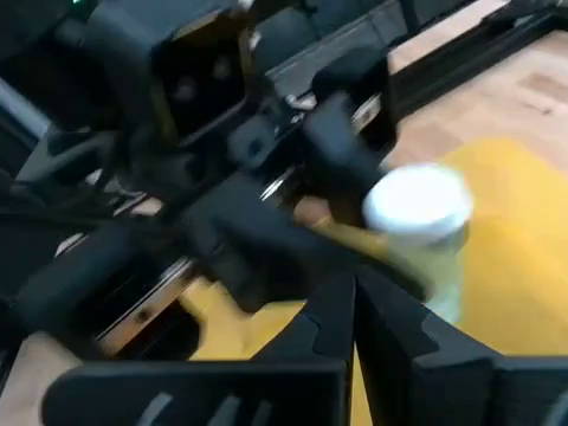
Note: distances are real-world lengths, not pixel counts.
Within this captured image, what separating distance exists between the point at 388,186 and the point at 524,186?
0.226 meters

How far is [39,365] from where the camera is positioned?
432mm

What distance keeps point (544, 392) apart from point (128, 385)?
3.9 centimetres

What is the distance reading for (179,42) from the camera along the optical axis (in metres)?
0.125

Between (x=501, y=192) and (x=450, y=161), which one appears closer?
(x=501, y=192)

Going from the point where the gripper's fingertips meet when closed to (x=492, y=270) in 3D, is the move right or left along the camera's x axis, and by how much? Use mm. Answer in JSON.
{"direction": "right", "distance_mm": 123}

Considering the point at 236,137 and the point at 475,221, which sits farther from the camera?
the point at 475,221

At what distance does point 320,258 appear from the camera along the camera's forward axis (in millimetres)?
127

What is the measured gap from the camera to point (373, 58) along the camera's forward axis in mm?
168

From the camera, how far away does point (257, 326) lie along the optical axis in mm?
314

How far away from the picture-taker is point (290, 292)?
14.2cm

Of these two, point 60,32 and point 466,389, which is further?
point 60,32

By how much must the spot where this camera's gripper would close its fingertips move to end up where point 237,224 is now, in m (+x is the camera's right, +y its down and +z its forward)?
(-0.037, -0.015, 0.024)

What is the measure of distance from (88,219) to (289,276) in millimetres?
366

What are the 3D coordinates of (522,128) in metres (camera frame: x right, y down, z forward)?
(0.220, -0.078, 0.336)

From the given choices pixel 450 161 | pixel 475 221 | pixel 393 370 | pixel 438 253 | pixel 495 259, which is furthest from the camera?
pixel 450 161

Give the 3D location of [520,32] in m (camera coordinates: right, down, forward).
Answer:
(0.274, -0.210, 0.421)

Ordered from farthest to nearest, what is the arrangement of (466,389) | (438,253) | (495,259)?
(495,259) > (438,253) > (466,389)

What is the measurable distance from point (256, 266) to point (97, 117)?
0.094 metres

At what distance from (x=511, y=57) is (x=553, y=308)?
329 mm

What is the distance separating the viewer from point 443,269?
5.05 inches

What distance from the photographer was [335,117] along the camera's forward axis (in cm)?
15.1

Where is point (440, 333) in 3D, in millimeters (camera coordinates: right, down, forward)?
(27, 21, 64)

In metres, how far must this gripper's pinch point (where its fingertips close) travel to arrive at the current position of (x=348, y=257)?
0.020

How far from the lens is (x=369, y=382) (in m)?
0.083

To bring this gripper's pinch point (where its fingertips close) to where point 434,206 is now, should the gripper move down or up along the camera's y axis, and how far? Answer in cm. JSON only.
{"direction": "up", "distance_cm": 2.1}

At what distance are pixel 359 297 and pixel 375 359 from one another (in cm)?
1.4
